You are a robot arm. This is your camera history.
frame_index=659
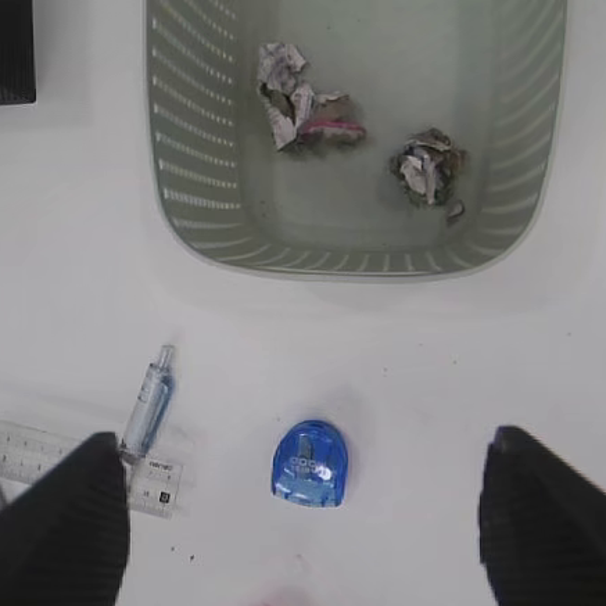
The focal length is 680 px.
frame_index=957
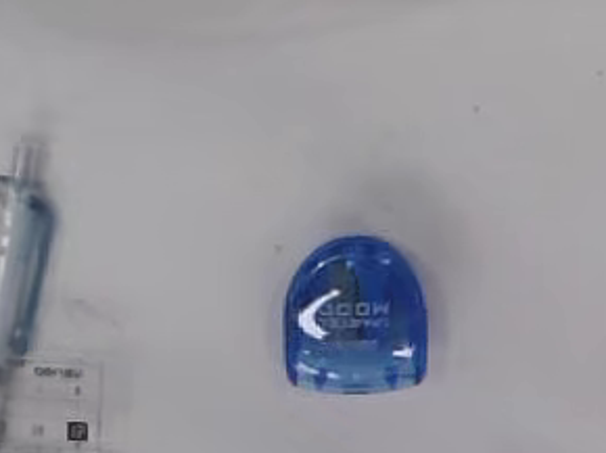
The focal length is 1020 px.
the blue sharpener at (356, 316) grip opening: 36 millimetres.
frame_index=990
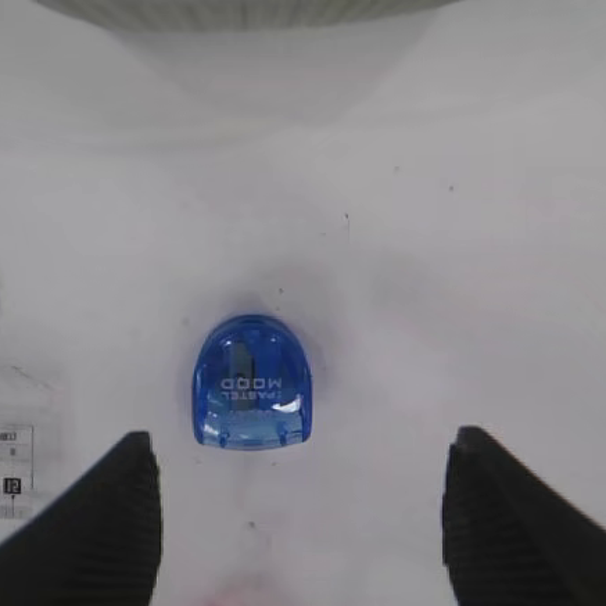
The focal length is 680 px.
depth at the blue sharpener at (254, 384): 200 millimetres.
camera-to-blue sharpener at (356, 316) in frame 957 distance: 254 millimetres.
